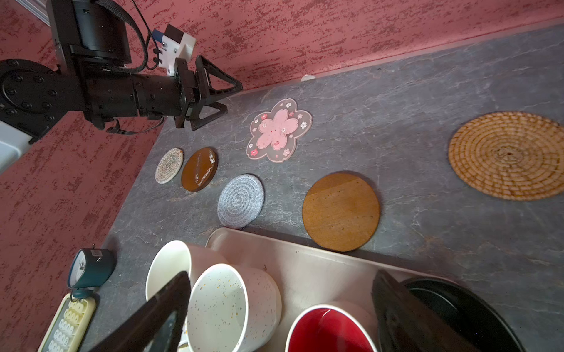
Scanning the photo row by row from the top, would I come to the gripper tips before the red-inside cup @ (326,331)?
yes
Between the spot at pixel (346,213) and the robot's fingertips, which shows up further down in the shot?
the robot's fingertips
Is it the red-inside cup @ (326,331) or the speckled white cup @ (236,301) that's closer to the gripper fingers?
the red-inside cup
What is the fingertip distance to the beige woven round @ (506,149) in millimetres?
310 millimeters
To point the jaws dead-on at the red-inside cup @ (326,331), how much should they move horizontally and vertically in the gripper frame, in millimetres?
right 56 millimeters, down 175 millimeters
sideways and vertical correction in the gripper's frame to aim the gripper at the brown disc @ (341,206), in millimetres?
right 91 millimeters, down 82 millimeters
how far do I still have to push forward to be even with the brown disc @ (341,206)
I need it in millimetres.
176 millimeters
